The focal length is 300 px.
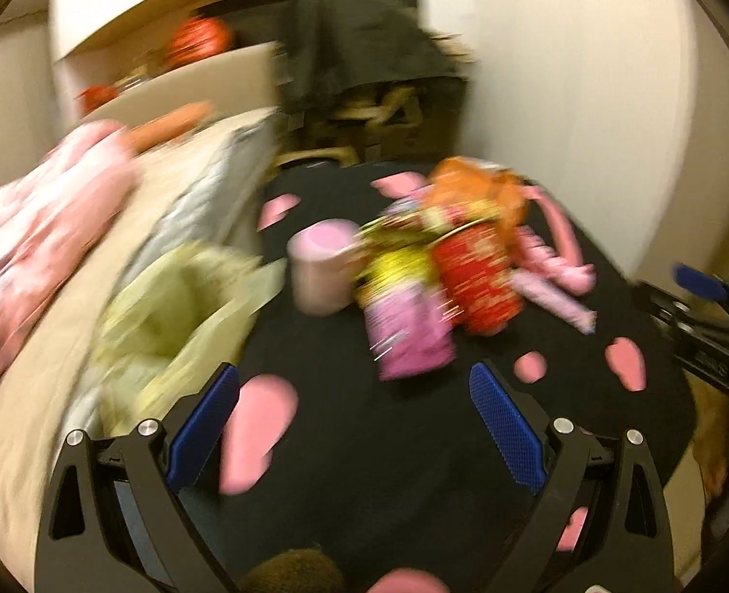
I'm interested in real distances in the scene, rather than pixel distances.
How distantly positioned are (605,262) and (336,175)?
0.480 m

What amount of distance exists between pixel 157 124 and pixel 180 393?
50.83 inches

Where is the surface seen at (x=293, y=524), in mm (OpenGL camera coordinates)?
(-43, -148, -144)

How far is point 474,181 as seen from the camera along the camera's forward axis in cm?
32.1

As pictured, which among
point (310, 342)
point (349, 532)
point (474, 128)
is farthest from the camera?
point (474, 128)

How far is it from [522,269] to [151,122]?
1.537m

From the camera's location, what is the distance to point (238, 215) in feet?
2.472

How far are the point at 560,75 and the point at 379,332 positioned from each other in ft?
2.980

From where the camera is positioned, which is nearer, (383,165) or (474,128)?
(383,165)

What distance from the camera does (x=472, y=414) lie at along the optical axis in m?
0.205

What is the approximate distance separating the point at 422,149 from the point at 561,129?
3.735 feet

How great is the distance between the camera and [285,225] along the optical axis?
36.7cm

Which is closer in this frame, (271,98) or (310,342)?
(310,342)

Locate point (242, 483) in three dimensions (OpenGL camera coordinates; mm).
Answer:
(-82, -129, -160)

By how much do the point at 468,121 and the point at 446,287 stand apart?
1.466 m

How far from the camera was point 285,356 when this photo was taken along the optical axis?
0.775 feet

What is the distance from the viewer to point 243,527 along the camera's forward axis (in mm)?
138

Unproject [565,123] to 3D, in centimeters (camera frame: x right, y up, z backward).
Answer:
(58.1, 48.1, -58.4)

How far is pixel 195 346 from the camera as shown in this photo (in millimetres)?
205

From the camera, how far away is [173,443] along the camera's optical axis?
0.061 meters

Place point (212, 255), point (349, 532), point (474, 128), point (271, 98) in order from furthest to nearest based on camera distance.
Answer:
1. point (474, 128)
2. point (271, 98)
3. point (212, 255)
4. point (349, 532)

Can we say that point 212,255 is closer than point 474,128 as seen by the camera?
Yes

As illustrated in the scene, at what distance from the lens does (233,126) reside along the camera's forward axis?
877 millimetres
